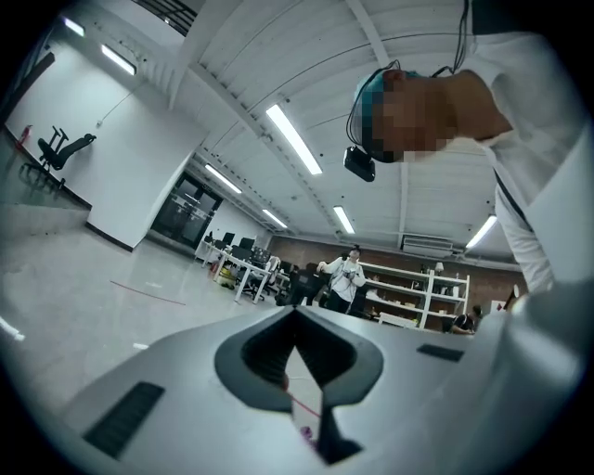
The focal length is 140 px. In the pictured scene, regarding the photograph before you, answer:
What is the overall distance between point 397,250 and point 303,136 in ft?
13.029

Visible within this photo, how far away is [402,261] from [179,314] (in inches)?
195.69

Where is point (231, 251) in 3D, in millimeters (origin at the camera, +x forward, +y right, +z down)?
(3126, -1510, 344)

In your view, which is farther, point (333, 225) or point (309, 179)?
point (333, 225)

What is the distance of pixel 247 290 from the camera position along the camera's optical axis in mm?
3144

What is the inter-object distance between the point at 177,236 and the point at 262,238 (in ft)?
10.584

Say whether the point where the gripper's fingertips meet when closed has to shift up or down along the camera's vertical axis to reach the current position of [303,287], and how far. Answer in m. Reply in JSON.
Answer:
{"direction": "down", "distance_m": 0.649}

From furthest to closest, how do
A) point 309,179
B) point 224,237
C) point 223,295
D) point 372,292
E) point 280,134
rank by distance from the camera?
1. point 224,237
2. point 372,292
3. point 309,179
4. point 223,295
5. point 280,134

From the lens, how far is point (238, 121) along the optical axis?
1.928 metres

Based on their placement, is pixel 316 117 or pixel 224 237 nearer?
pixel 316 117

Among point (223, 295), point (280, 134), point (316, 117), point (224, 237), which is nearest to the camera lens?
point (316, 117)

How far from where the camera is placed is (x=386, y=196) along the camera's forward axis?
243.8cm

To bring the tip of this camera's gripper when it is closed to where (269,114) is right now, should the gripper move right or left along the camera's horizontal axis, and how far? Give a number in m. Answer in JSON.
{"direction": "left", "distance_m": 0.321}

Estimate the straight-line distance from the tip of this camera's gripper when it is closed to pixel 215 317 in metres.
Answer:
1.893

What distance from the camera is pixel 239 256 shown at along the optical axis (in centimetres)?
282.4

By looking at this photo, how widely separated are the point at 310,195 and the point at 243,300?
2777mm

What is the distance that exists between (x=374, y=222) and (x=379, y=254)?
4.027 ft

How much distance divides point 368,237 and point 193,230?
19.487ft

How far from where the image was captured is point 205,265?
432.9 centimetres

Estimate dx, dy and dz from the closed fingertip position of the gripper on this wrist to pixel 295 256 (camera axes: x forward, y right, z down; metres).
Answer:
(5.441, -0.011, 0.717)

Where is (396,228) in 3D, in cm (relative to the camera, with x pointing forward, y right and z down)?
(327.2, 270.0, -23.1)

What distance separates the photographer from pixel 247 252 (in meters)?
2.741

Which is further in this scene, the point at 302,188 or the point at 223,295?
the point at 302,188

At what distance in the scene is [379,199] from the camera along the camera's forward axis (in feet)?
8.601

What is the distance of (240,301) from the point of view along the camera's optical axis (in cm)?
247.3

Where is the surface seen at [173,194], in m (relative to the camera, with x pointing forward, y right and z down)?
(3.646, -4.036, -1.420)

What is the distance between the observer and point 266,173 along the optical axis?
320.6cm
